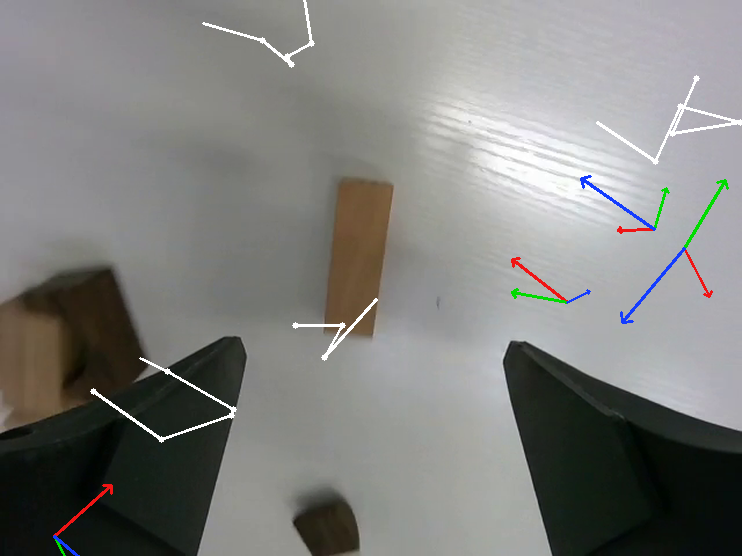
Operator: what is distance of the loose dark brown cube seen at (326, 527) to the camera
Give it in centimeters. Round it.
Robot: 27
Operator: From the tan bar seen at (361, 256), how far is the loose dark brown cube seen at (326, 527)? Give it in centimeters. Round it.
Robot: 17
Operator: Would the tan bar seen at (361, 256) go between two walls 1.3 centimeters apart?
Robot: Nope.
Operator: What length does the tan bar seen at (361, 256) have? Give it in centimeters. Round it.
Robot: 8
